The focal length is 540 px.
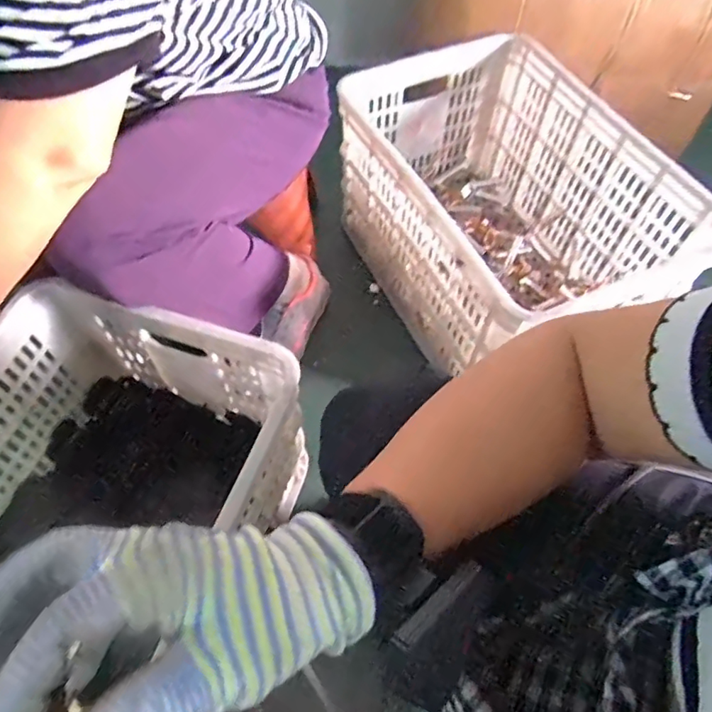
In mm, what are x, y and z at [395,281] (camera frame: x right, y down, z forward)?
(71, -135, 984)

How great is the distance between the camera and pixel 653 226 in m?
0.858

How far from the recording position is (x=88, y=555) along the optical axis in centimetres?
21.6

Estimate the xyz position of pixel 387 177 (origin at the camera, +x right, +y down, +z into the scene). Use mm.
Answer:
(49, -283, 864)

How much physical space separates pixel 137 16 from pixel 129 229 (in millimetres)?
188

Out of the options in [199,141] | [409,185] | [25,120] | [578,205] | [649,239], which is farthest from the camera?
[578,205]

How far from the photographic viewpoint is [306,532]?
0.790 feet

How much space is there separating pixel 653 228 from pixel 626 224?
0.052m

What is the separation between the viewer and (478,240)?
110.2cm

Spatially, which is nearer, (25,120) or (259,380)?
(25,120)

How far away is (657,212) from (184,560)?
0.868 metres

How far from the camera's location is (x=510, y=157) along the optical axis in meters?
1.169

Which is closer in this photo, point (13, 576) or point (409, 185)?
point (13, 576)

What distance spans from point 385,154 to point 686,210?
44.0 centimetres

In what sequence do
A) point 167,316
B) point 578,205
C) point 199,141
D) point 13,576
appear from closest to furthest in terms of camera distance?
1. point 13,576
2. point 167,316
3. point 199,141
4. point 578,205

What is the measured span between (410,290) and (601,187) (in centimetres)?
36.6

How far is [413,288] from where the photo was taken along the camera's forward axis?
0.918 m

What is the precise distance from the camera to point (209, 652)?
198mm

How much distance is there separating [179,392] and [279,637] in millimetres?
631

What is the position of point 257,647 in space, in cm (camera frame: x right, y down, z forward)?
(-3.9, 11.5, 20.7)

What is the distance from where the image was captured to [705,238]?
77.7 centimetres

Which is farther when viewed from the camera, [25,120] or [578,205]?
[578,205]

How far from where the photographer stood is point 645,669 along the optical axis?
0.263 meters
